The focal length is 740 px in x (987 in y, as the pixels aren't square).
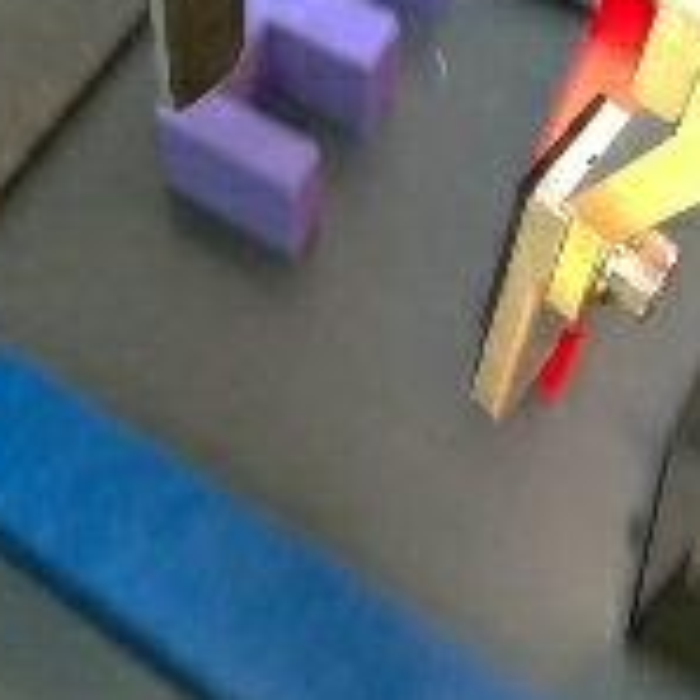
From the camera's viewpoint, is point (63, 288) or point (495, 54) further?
point (495, 54)

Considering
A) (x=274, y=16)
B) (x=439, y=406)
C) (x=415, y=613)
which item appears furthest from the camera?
(x=274, y=16)

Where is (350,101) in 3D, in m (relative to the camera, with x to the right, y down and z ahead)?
(0.000, -0.083, 0.328)

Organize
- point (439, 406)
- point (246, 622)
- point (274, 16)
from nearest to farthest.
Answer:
point (246, 622) < point (439, 406) < point (274, 16)

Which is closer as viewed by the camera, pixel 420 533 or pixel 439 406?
pixel 420 533

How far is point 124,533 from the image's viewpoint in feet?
0.68

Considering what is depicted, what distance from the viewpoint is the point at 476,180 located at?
1.074 ft

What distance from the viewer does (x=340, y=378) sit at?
27.9 cm

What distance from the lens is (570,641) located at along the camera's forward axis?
9.46 inches

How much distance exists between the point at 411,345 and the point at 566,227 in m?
0.17

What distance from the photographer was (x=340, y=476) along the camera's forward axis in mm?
261

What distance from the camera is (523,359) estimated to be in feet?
0.46

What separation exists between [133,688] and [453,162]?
211 mm

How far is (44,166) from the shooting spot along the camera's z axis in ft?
1.04

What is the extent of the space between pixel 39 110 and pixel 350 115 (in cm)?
13.8

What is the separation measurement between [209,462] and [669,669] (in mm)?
157

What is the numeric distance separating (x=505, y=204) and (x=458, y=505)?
4.40 inches

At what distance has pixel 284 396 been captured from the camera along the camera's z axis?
274 millimetres

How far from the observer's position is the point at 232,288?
0.967 ft

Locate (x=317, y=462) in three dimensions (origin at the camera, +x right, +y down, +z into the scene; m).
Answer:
(-0.012, 0.030, 0.263)

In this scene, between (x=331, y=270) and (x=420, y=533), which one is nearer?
(x=420, y=533)

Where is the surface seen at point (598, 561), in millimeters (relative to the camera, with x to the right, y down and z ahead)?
(83, 53, 253)

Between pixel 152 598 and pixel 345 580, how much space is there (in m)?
0.05
